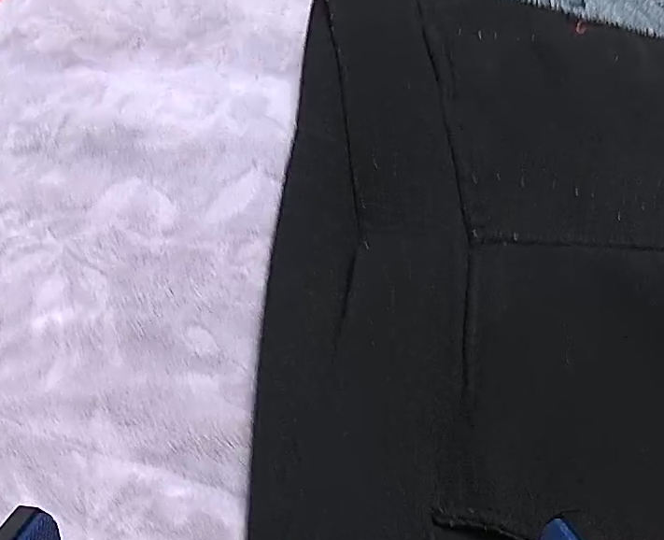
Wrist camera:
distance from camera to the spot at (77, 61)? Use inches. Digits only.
11.2
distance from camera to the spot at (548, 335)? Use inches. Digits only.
7.9
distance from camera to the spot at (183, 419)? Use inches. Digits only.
7.7
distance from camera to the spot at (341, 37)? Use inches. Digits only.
10.3
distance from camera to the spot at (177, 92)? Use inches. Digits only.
10.7
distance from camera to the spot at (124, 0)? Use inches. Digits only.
11.9
